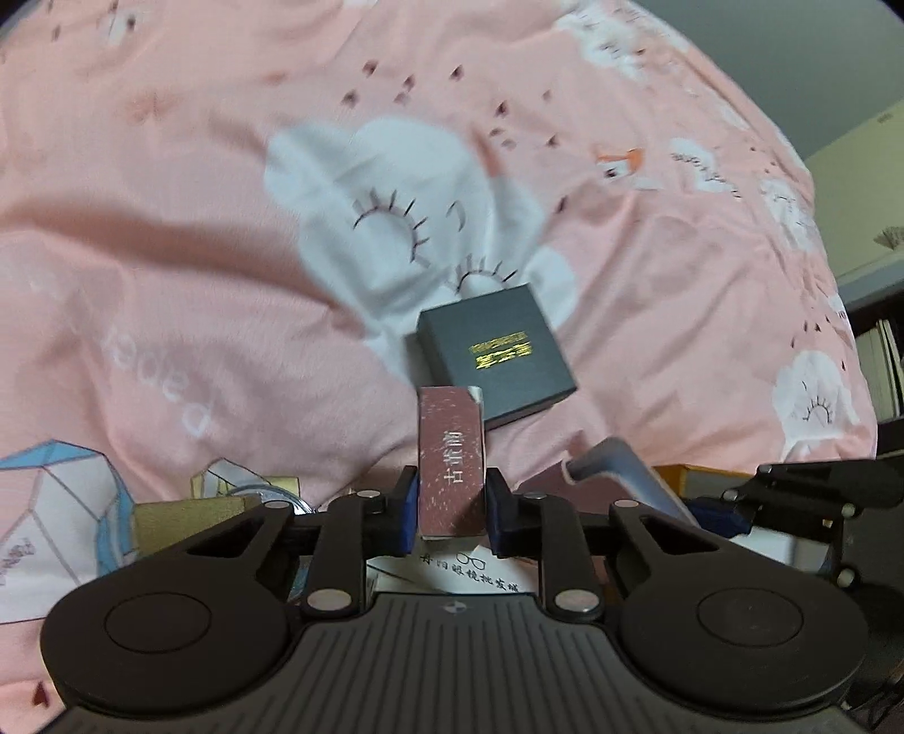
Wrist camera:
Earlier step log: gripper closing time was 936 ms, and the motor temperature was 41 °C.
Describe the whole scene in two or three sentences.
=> A black two-fingered gripper reaches in from the bottom of the view over a wrinkled pink cloth printed with white cloud shapes and small dark marks. Several small items, including boxes and a white printed piece with Chinese characters, lie on the cloth near the gripper. Part of a pale surface and some dark shapes can be seen beyond the cloth on the right.
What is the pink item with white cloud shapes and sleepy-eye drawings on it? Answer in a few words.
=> A wrinkled printed cloth
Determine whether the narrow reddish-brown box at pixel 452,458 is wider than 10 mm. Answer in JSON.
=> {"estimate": true}
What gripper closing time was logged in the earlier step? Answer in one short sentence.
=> The logged gripper closing time was 936 ms.
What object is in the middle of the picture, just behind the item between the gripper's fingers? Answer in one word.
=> Box
